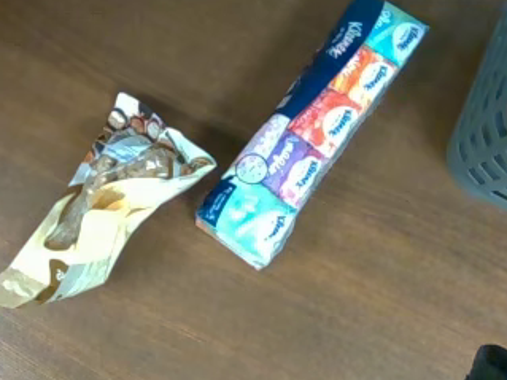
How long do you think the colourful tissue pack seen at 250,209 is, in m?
Approx. 0.266 metres
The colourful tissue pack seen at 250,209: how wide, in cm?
Approx. 6.6 centimetres
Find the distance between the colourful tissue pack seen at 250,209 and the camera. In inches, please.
Approx. 16.5 inches
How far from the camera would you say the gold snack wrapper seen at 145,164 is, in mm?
Approx. 432 millimetres
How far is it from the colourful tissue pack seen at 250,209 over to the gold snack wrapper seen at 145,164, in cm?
Approx. 9.5 centimetres
